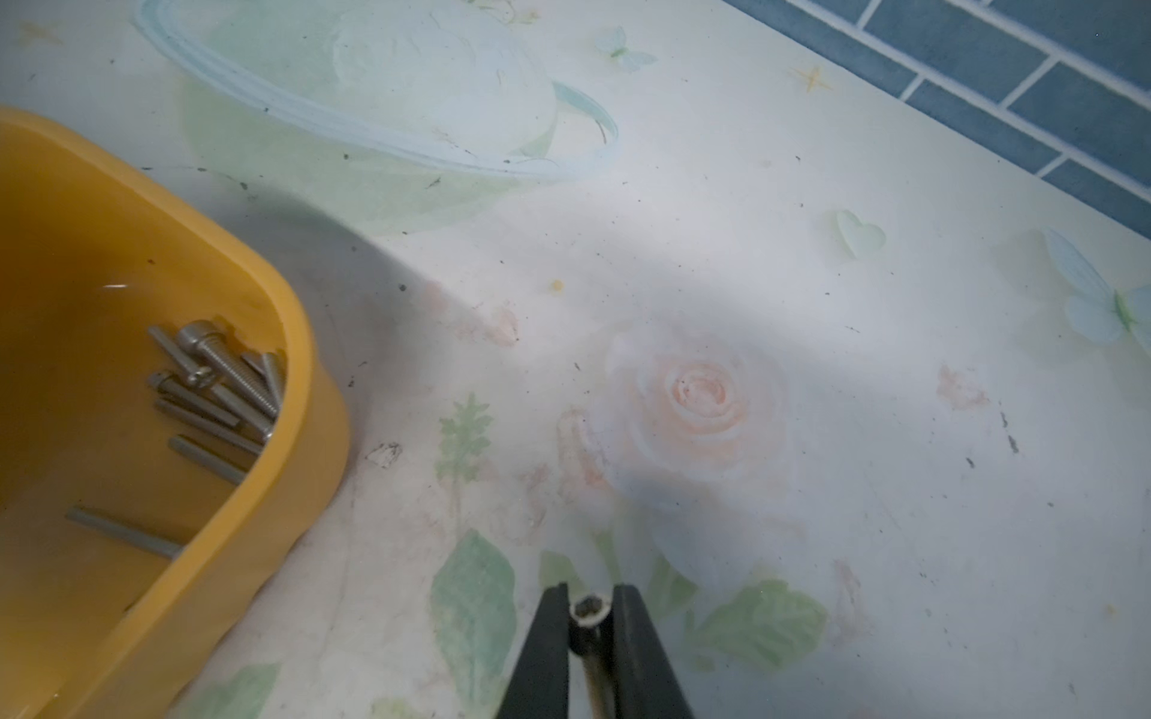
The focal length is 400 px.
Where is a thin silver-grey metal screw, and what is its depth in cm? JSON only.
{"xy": [198, 338], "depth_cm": 16.0}
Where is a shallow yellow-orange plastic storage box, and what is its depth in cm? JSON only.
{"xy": [138, 260], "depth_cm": 15.9}
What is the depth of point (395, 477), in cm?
16.1
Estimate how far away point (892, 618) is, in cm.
17.2
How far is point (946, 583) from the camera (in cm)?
18.2
